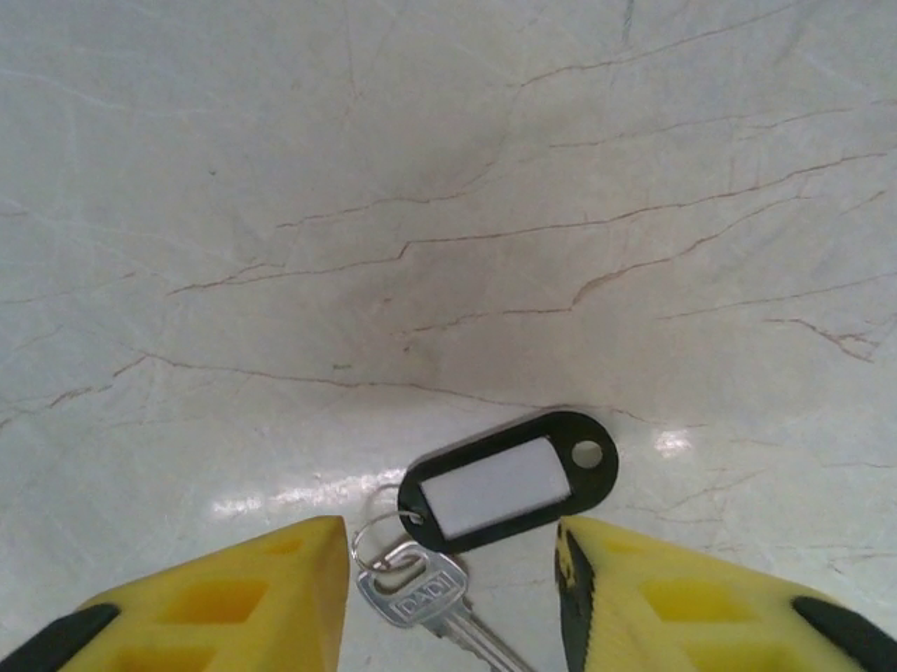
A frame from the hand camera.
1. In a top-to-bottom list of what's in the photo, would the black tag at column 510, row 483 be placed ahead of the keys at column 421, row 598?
yes
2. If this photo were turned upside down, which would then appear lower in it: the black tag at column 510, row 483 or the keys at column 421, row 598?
the black tag
